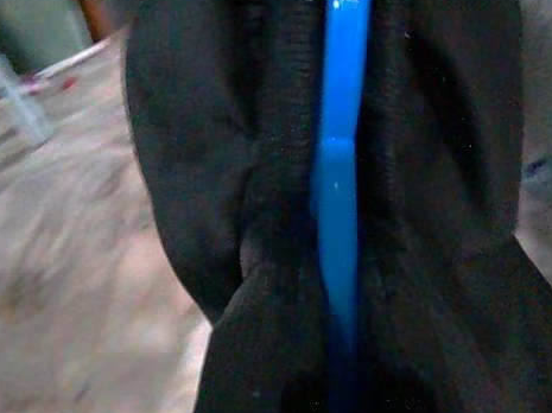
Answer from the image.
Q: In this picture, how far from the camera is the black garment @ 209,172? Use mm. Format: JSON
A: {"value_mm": 116}
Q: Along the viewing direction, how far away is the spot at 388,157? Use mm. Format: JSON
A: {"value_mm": 85}
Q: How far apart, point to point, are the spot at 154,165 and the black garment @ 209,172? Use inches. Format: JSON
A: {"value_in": 0.8}
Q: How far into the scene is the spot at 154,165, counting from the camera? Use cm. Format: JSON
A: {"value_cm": 12.9}
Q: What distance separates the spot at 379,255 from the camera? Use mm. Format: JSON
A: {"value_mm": 71}
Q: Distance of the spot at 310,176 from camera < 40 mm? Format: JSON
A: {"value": false}
